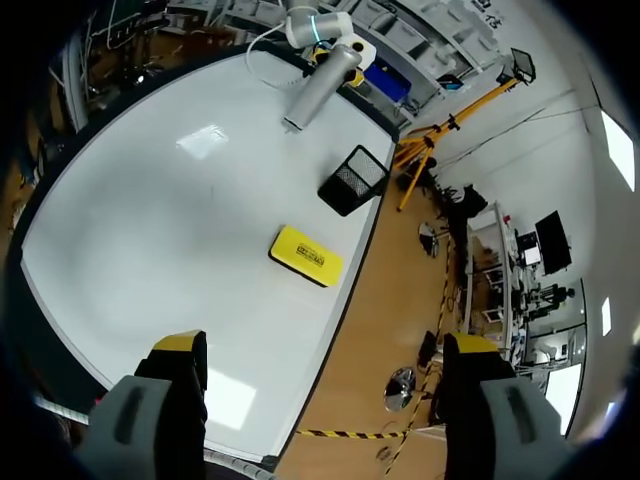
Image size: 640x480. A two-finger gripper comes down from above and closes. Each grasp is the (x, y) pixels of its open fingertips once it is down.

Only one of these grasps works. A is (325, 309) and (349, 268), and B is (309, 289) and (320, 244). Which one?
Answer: B

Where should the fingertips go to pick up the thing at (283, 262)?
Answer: [[288, 281], [317, 239]]

